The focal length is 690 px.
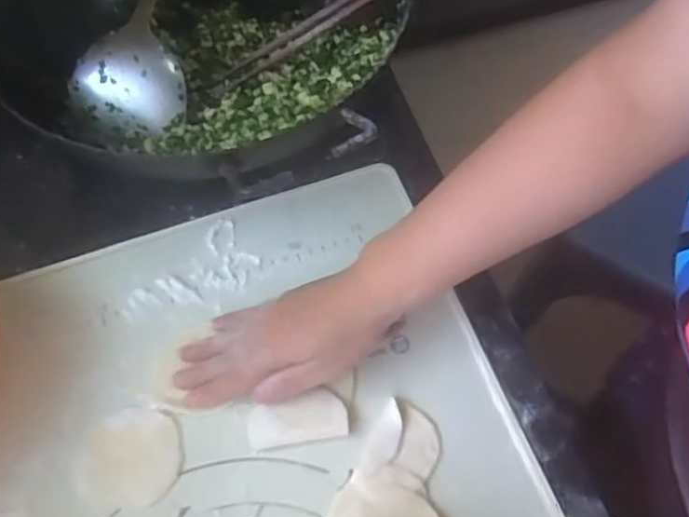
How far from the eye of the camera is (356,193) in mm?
541

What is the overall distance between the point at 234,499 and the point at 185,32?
0.409 meters

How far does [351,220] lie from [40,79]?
276 mm

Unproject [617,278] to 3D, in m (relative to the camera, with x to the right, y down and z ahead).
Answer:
(0.322, 0.024, 0.815)

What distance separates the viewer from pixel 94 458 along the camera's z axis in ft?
1.479

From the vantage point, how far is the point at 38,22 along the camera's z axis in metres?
0.567

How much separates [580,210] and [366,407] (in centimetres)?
18.7

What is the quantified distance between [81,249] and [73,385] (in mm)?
109

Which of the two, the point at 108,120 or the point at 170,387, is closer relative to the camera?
the point at 170,387

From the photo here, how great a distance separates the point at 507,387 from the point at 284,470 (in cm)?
15.9

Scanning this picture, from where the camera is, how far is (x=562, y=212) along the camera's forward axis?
40.6cm

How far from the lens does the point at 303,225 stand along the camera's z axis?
52.9 cm

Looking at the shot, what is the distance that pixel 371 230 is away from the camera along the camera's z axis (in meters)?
0.530

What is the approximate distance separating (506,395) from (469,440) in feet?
0.135

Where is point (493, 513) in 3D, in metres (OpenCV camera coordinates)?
(0.093, 0.159, 0.431)

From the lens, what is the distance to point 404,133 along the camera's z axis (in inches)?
22.61

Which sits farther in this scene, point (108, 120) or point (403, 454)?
point (108, 120)

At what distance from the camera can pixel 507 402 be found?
46.5 cm

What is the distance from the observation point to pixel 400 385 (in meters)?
0.470

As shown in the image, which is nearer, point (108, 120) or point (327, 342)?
point (327, 342)

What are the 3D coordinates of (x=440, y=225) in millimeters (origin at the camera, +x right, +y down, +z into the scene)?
(58, -19, 420)
